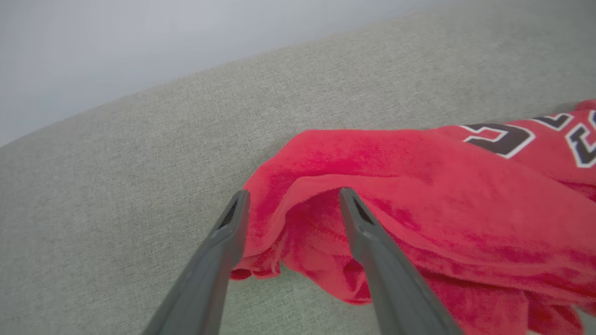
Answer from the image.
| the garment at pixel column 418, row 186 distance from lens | 14.8 centimetres |
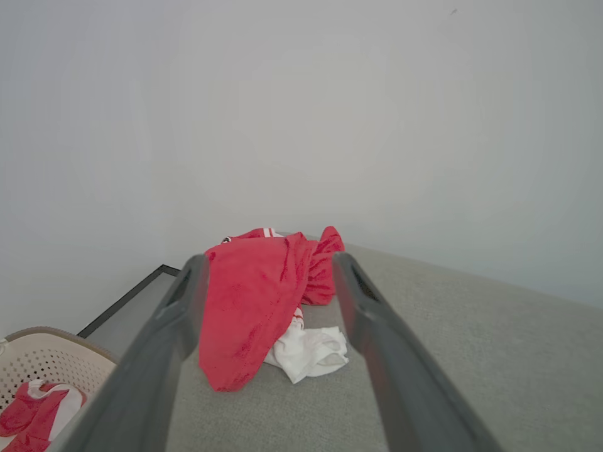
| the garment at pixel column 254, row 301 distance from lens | 28.9 centimetres |
